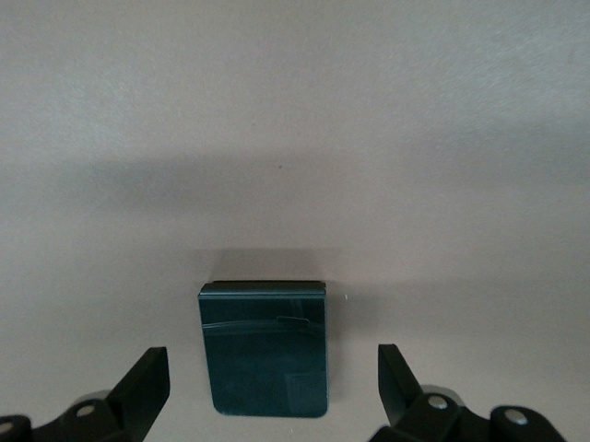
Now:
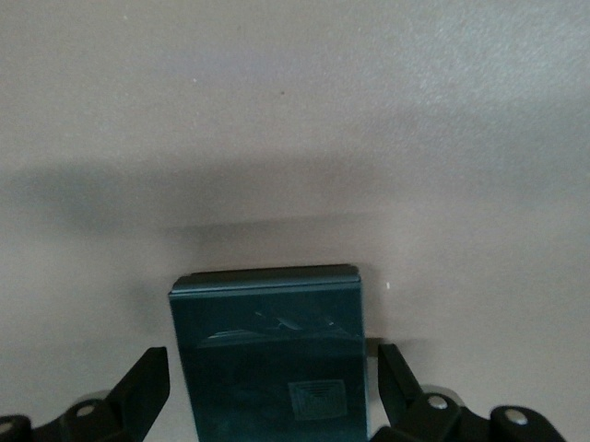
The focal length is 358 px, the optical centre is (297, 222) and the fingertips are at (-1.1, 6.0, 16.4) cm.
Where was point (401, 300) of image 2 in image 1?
[355, 308]
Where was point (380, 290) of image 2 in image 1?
[340, 300]
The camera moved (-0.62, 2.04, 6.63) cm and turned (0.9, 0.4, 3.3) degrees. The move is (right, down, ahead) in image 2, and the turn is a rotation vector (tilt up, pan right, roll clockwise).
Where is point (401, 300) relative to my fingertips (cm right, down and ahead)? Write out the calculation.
In image 1: (355, 308)
Lens distortion: small
With the camera's turn undone = (355, 308) rotated by (-0.9, -0.4, -3.3) degrees = (358, 310)
Shift in x = 358 - 401 = -43 px
Pixels from centre = 358 - 297 = 61 px
Depth = (focal length * move right - pixels from centre * move ahead) / shift = (358 * (-0.62) - 61 * 6.63) / (-43) = (-221.96 - 404.43) / (-43) = -626.39 / (-43) = 14.6 cm
Right of the camera = (x - centre x) * depth / focal length = (401 - 297) * 14.6 / 358 = 4.2 cm
Down from the camera = (y - centre y) * depth / focal length = (300 - 222) * 14.6 / 358 = 3.2 cm
Offset = (right, down, depth) - fingertips = (4.2, 3.2, 14.6) - (-1.1, 6.0, 16.4) = (5.3, -2.8, -1.8) cm
Between the fingers? no
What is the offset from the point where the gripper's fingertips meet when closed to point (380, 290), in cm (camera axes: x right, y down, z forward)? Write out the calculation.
In image 1: (340, 300)
Lens distortion: small
With the camera's turn undone = (340, 300) rotated by (-0.9, -0.4, -3.3) degrees = (342, 303)
Shift in x = 342 - 380 = -38 px
Pixels from centre = 342 - 297 = 45 px
Depth = (focal length * move right - pixels from centre * move ahead) / shift = (358 * (-0.62) - 45 * 6.63) / (-38) = (-221.96 - 298.35) / (-38) = -520.31 / (-38) = 13.7 cm
Right of the camera = (x - centre x) * depth / focal length = (380 - 297) * 13.7 / 358 = 3.2 cm
Down from the camera = (y - centre y) * depth / focal length = (290 - 222) * 13.7 / 358 = 2.6 cm
Offset = (right, down, depth) - fingertips = (3.2, 2.6, 13.7) - (-1.1, 6.0, 16.4) = (4.3, -3.4, -2.7) cm
Between the fingers? no
